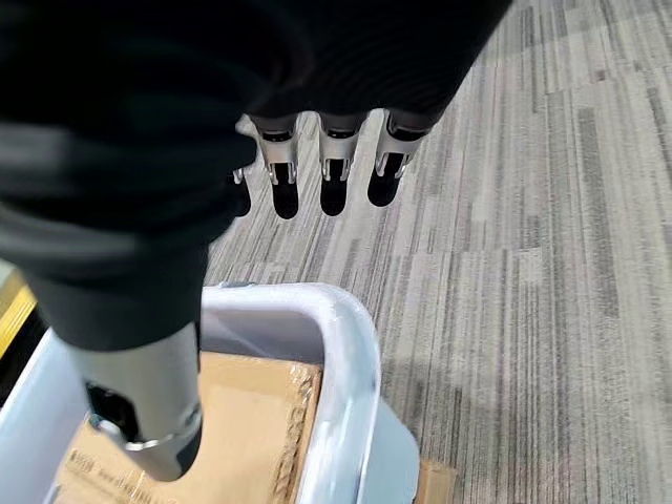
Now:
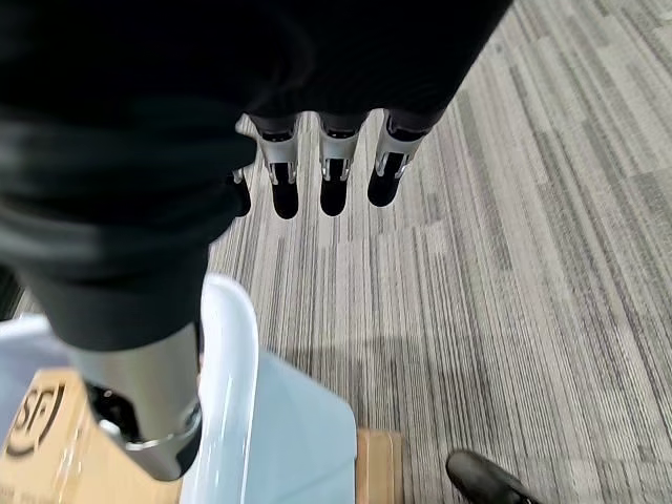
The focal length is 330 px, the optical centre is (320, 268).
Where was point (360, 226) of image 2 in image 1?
[443, 238]
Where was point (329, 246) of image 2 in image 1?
[404, 254]
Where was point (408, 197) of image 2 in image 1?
[504, 216]
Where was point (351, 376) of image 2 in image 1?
[408, 395]
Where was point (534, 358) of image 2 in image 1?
[629, 422]
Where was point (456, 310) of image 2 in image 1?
[542, 349]
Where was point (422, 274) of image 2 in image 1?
[507, 303]
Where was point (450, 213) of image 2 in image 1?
[553, 241]
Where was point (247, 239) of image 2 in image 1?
[321, 235]
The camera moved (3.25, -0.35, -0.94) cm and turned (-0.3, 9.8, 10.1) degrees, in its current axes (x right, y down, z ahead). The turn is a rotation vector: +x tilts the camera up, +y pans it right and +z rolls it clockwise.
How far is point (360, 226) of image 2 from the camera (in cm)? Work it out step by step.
Same point in image 1: (443, 238)
Lens distortion: small
With the camera's turn undone = (443, 238) rotated by (0.3, -9.8, -10.1) degrees = (375, 222)
Shift in x = 375 - 360 = 15 px
Pixels from centre = 375 - 320 = 55 px
Depth = (focal length * move right - pixels from centre * move ahead) / shift = (330 * 3.25 - 55 * (-0.94)) / 15 = (1072.5 - (-51.7)) / 15 = 1124.2 / 15 = 74.9 cm
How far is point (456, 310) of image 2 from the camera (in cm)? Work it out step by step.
Same point in image 1: (542, 349)
Lens distortion: small
With the camera's turn undone = (542, 349) rotated by (0.3, -9.8, -10.1) degrees = (477, 308)
Shift in x = 477 - 456 = 21 px
Pixels from centre = 477 - 320 = 157 px
Depth = (focal length * move right - pixels from centre * move ahead) / shift = (330 * 3.25 - 157 * (-0.94)) / 21 = (1072.5 - (-147.58)) / 21 = 1220.08 / 21 = 58.1 cm
